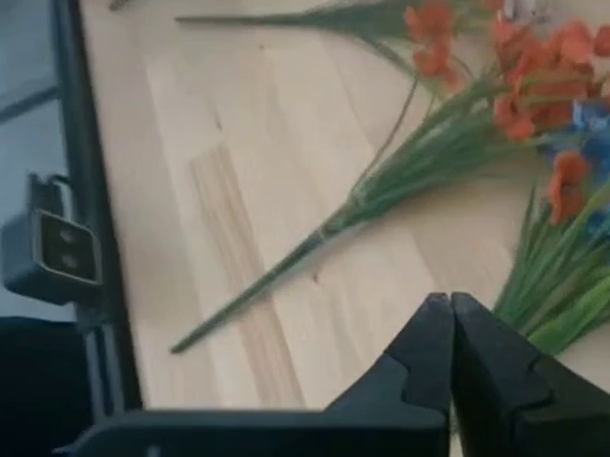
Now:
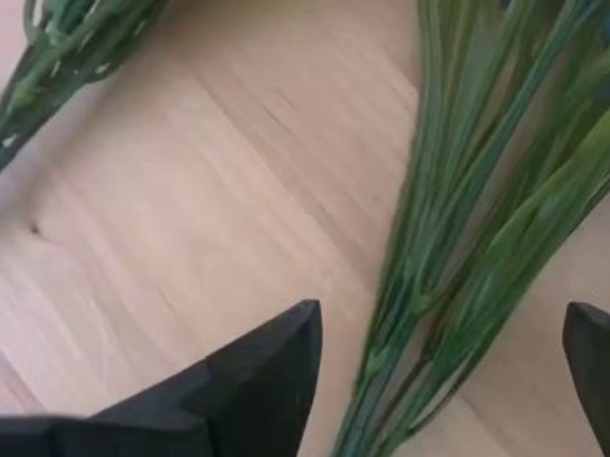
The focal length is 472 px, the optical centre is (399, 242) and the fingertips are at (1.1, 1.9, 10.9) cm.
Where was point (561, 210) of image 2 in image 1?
[565, 329]
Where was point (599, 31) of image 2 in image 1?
[606, 259]
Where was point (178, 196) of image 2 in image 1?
[385, 281]
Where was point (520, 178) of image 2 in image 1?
[551, 315]
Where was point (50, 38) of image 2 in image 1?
[355, 205]
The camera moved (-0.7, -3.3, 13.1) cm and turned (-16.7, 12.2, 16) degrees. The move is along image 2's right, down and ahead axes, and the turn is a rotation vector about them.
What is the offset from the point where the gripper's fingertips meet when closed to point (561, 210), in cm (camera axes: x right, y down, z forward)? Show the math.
Same point in image 1: (565, 329)
Lens distortion: small
With the camera's turn undone = (565, 329) rotated by (16.7, -12.2, -16) degrees = (457, 158)
Disparity in x = 457 - 561 = -104 px
Pixels from centre = 457 - 399 = 58 px
Depth = (focal length · move right - pixels from centre · move ahead) / disparity = (472 · (-0.7) - 58 · 13.1) / (-104) = (-330.4 - 759.8) / (-104) = -1090.2 / (-104) = 10.5 cm
Right of the camera = (x - centre x) · depth / focal length = (561 - 399) · 10.5 / 472 = 3.6 cm
Down from the camera = (y - centre y) · depth / focal length = (210 - 242) · 10.5 / 472 = -0.7 cm
From the fingertips = (right, down, depth) - fingertips = (3.6, -0.7, 10.5) - (1.1, 1.9, 10.9) = (2.5, -2.6, -0.4) cm
Between the fingers? no
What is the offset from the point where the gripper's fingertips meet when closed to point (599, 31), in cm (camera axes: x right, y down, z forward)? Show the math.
Same point in image 1: (606, 259)
Lens distortion: small
With the camera's turn undone = (606, 259) rotated by (16.7, -12.2, -16) degrees = (480, 80)
Disparity in x = 480 - 599 = -119 px
Pixels from centre = 480 - 399 = 81 px
Depth = (focal length · move right - pixels from centre · move ahead) / disparity = (472 · (-0.7) - 81 · 13.1) / (-119) = (-330.4 - 1061.1) / (-119) = -1391.5 / (-119) = 11.7 cm
Right of the camera = (x - centre x) · depth / focal length = (599 - 399) · 11.7 / 472 = 5.0 cm
Down from the camera = (y - centre y) · depth / focal length = (31 - 242) · 11.7 / 472 = -5.2 cm
From the fingertips = (right, down, depth) - fingertips = (5.0, -5.2, 11.7) - (1.1, 1.9, 10.9) = (3.9, -7.1, 0.8) cm
Between the fingers? no
